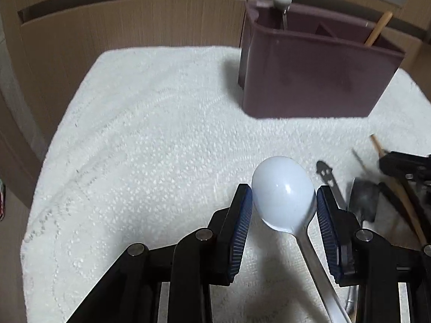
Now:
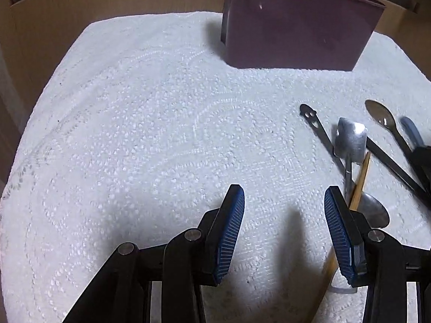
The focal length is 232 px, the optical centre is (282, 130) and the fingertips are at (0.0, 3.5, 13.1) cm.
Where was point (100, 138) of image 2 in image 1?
[122, 192]
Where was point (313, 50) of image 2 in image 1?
[330, 99]
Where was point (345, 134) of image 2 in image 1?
[359, 193]
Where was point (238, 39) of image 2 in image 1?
[256, 91]
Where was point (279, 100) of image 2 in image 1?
[296, 156]
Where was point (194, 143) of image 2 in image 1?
[215, 205]
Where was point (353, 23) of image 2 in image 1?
[373, 74]
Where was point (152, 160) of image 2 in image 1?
[175, 221]
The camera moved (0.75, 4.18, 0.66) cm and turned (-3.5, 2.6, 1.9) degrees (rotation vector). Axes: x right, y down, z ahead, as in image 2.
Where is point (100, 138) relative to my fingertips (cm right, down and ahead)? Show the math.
Match in image 1: (122, 192)
Lens distortion: too large to triangulate
Estimated depth: about 14.5 cm
Right of the camera: about -14.7 cm
Down from the camera: about 0.6 cm
From the fingertips = (right, down, depth) - fingertips = (-14.7, 0.6, 14.5) - (0.0, 3.5, 13.1) = (-14.7, -2.9, 1.4) cm
Between the fingers? no
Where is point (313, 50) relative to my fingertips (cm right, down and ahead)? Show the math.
Match in image 1: (330, 99)
Lens distortion: too large to triangulate
Estimated depth: about 25.9 cm
Right of the camera: about 3.6 cm
Down from the camera: about -9.4 cm
From the fingertips = (right, down, depth) - fingertips = (3.6, -9.4, 25.9) - (0.0, 3.5, 13.1) = (3.6, -12.9, 12.8) cm
Between the fingers? no
